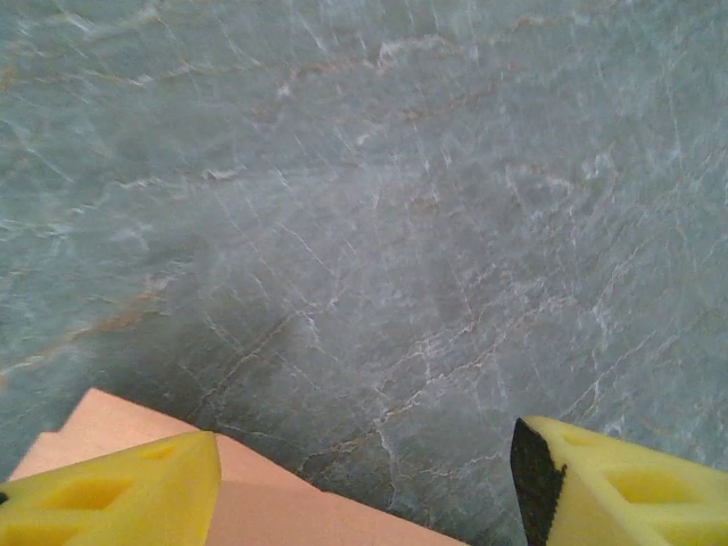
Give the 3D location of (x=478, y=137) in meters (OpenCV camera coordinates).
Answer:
(0.060, -0.068, 0.222)

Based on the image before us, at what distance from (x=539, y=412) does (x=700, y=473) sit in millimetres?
191

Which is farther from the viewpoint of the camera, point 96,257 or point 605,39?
point 605,39

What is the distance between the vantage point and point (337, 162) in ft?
0.64

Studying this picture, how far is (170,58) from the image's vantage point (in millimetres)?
167

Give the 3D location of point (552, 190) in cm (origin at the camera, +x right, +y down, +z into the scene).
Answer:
(10.5, -4.5, 24.2)

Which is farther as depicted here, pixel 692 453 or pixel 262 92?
pixel 692 453

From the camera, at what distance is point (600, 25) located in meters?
0.25

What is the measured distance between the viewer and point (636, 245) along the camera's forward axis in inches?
10.59

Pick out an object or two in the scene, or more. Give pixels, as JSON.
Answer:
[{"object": "pink card", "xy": [273, 501]}]

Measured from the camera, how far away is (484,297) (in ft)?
0.74

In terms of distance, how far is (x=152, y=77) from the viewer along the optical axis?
6.51 inches

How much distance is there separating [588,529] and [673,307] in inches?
10.99

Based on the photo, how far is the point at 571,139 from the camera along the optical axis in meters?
0.25

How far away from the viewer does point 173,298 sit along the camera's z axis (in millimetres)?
170

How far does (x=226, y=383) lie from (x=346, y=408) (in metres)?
0.05

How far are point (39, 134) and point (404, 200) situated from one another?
0.14 meters

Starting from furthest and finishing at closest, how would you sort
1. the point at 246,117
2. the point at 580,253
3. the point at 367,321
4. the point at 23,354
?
the point at 580,253, the point at 367,321, the point at 246,117, the point at 23,354
